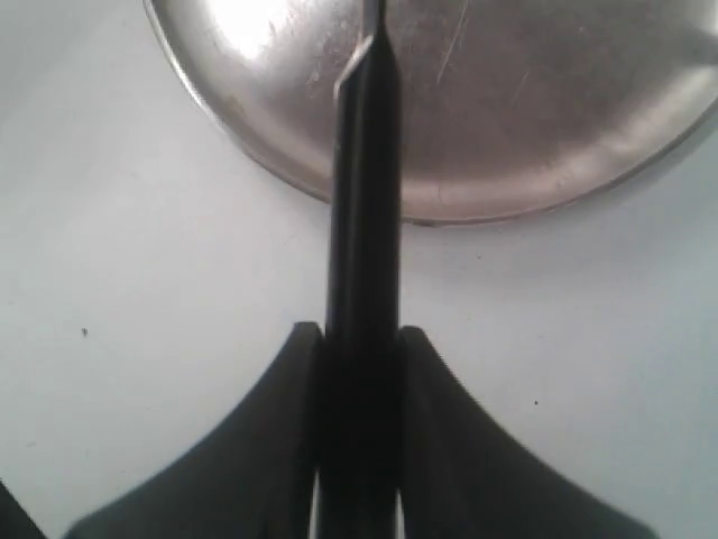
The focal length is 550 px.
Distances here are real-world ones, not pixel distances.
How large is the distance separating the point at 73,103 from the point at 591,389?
0.272 metres

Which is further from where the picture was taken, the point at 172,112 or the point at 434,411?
the point at 172,112

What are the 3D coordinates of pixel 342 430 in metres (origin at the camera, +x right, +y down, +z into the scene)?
(-0.003, 0.037, 0.109)

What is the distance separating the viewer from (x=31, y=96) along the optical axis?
27.3cm

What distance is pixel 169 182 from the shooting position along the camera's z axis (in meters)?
0.259

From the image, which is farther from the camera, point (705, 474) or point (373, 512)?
point (705, 474)

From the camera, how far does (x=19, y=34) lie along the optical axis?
0.894ft

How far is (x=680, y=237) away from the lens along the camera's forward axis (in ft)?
0.768

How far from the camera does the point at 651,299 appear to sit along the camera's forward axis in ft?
0.769

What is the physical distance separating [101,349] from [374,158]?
193 mm

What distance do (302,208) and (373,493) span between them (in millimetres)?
159

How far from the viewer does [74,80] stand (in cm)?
27.2

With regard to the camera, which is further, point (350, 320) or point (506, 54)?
point (506, 54)

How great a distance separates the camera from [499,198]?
0.772ft

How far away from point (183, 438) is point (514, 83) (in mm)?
211

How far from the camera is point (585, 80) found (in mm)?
232

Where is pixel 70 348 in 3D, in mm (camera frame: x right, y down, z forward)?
(-132, 48, 256)

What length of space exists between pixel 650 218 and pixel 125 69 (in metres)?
0.248

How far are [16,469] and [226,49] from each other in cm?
21.0

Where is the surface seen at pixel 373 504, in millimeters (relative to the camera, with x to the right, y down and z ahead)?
(3, 50, 107)

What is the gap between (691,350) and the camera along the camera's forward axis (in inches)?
9.10
